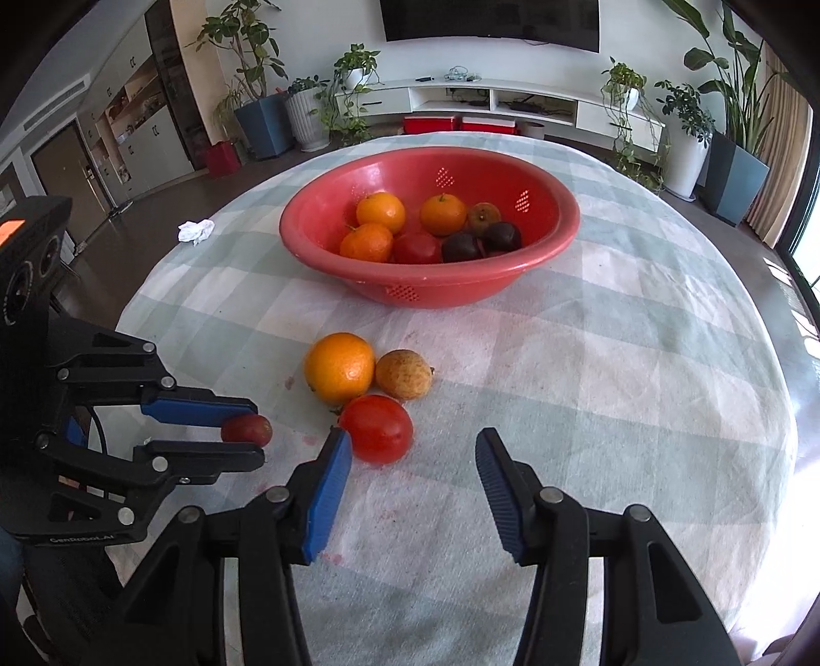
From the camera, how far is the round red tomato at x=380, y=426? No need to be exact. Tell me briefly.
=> Looks like 13 centimeters.
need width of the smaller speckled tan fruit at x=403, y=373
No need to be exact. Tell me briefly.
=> Around 3 centimeters, I'd say.
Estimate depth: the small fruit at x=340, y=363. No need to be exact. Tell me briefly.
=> Maybe 15 centimeters.
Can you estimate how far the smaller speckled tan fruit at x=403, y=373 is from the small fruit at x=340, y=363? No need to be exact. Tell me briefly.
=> Approximately 3 centimeters.
